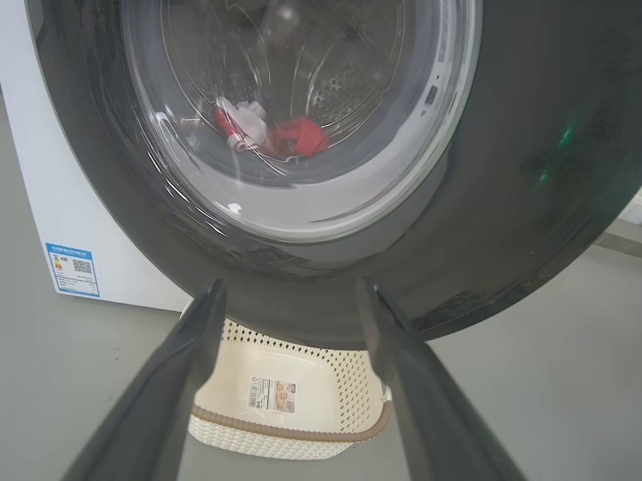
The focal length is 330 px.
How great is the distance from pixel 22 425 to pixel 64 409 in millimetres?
49

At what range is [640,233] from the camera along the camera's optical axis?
142.9 cm

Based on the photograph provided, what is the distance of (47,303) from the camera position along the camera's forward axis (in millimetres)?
517

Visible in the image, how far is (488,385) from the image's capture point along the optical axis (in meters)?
0.687

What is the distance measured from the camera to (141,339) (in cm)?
52.5

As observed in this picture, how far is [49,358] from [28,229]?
1.035 ft

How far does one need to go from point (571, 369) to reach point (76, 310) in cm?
105.9

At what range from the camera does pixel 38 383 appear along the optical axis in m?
0.426

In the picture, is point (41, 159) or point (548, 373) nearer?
point (41, 159)

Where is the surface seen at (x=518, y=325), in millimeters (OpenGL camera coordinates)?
(501, -218, -870)

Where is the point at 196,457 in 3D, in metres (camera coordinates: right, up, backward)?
(-0.168, -0.297, -0.429)

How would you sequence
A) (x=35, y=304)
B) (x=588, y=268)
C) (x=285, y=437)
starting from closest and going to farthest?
(x=285, y=437) < (x=35, y=304) < (x=588, y=268)

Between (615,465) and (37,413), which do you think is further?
(615,465)

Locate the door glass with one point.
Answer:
(273, 136)

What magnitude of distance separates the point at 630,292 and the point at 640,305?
0.193 feet

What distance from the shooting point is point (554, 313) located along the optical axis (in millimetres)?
951

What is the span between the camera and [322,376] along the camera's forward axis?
57.6 centimetres

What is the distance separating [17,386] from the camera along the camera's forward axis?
413 millimetres

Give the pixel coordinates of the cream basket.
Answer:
(292, 427)
